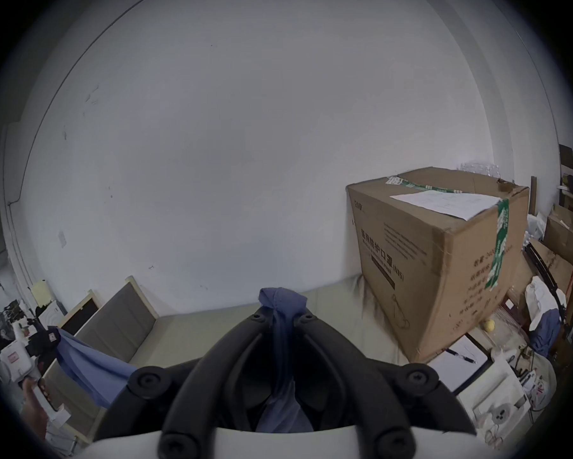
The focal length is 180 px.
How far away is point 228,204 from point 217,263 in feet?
1.13

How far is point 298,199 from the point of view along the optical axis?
842 millimetres

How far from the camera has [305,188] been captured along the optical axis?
0.83 meters

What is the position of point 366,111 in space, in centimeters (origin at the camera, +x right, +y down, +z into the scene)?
(39.0, -56.8, 69.7)

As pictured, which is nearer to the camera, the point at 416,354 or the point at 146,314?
the point at 416,354

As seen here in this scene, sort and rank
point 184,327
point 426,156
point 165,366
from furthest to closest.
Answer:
point 184,327 → point 426,156 → point 165,366

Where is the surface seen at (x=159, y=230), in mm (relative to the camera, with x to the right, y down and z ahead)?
(-734, 3, 879)

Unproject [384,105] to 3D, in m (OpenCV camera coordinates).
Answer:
(0.492, -0.617, 0.680)

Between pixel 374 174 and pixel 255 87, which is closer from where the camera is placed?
pixel 255 87

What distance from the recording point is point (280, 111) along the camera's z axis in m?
0.71

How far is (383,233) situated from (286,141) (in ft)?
1.84

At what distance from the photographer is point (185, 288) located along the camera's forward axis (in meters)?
1.00

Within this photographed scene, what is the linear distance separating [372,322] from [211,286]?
889 mm

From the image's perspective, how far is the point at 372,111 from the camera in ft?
2.28

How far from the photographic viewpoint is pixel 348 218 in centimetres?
87.5

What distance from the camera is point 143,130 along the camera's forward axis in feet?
2.27

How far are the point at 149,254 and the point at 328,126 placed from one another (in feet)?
4.14

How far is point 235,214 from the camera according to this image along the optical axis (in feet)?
2.82

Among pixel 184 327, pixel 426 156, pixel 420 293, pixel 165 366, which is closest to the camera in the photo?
pixel 420 293

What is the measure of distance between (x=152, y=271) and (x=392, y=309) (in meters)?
1.36

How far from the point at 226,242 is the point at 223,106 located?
684 millimetres

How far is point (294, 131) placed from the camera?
74.0cm

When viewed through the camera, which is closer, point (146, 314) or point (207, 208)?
point (207, 208)
